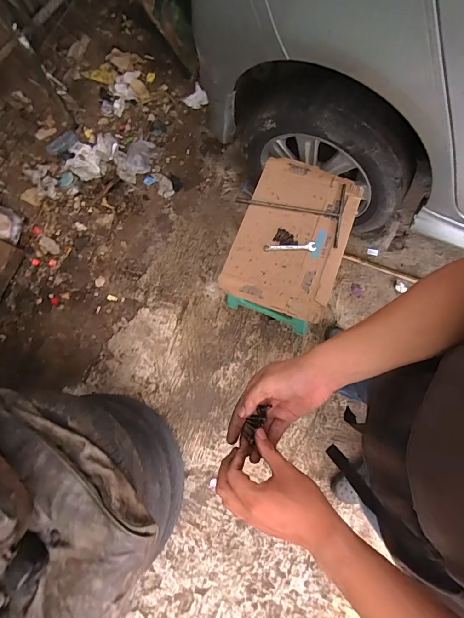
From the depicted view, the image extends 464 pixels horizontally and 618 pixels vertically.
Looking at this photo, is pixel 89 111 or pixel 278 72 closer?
pixel 278 72

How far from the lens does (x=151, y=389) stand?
1372mm

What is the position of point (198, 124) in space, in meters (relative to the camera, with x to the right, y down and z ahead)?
(-0.147, -0.813, 1.519)

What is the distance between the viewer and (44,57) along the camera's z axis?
134.1 centimetres

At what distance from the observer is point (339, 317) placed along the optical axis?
1.369 m

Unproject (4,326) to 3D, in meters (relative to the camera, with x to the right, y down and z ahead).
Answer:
(-0.890, 0.064, 1.418)

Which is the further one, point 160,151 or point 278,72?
point 160,151

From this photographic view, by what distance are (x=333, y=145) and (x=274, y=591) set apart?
4.531ft

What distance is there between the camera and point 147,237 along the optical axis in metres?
1.458

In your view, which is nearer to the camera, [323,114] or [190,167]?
[323,114]

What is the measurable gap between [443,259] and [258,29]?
1077 millimetres

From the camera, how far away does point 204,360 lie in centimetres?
138.5

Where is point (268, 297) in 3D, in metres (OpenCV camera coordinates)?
(0.097, -0.032, 0.936)

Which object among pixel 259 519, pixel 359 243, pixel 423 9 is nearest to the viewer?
pixel 259 519

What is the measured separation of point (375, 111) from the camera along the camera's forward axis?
2.983ft

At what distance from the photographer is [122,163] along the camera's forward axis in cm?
149.1

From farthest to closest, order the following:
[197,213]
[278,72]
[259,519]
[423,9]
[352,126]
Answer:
[197,213] → [278,72] → [352,126] → [423,9] → [259,519]

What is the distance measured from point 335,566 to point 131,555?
0.536m

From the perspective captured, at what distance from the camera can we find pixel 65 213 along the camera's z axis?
1470mm

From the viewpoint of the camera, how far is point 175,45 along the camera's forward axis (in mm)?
1399

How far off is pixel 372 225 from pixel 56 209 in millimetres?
1248

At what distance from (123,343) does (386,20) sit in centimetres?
127.4

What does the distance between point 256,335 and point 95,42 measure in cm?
139.2
